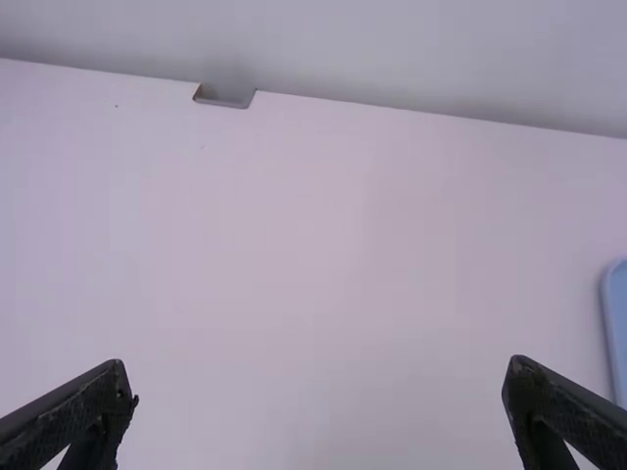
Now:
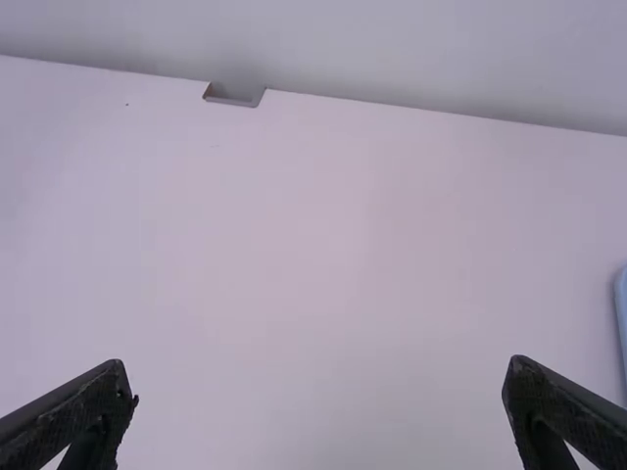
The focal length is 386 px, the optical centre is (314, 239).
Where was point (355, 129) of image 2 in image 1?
[346, 130]
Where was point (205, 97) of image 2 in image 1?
[195, 98]
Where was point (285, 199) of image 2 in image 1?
[277, 201]
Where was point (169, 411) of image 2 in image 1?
[163, 417]
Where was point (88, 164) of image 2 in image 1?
[76, 167]
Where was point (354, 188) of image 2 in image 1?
[346, 189]
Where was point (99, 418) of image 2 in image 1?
on the gripper
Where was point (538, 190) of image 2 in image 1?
[528, 190]
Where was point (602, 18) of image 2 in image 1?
[589, 20]
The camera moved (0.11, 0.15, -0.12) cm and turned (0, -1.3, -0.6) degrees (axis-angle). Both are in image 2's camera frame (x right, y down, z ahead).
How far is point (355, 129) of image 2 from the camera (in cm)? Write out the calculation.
In image 1: (346, 130)
Lens distortion: small
Without the rotation = (346, 130) rotated by (0, 1.3, 0.6) degrees = (356, 130)
Parallax in x = 356 - 355 = 1 px, too small to triangulate
Depth by eye ~ 38.2 cm
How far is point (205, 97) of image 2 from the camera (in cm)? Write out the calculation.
In image 1: (195, 98)
Lens distortion: small
Without the rotation = (195, 98) rotated by (0, 1.3, 0.6) degrees = (206, 98)
Parallax in x = 206 - 205 = 1 px, too small to triangulate
Depth by eye ~ 41.7 cm
